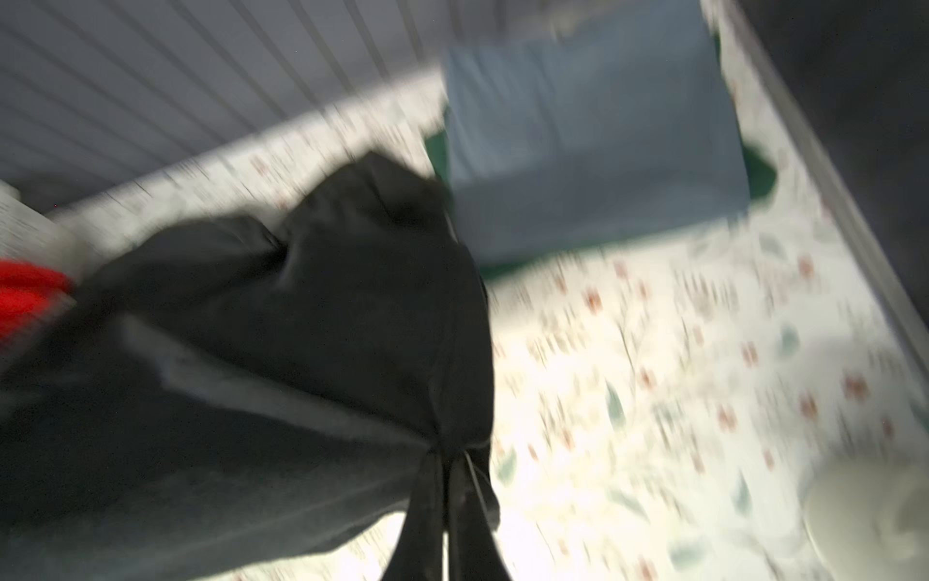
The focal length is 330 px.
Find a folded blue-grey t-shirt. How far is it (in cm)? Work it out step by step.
Position in the image: (588, 141)
Opposite edges: (565, 36), (611, 242)
Size in pixels = √((611 − 565)² + (242 − 36)²) = 211 px
Real size ≈ 20.4 cm
Depth = focal length × real size ÷ size in pixels = 330 × 20.4 ÷ 211 = 31.9 cm
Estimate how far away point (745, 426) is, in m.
0.265
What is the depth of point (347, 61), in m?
0.440
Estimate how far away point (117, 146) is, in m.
0.492
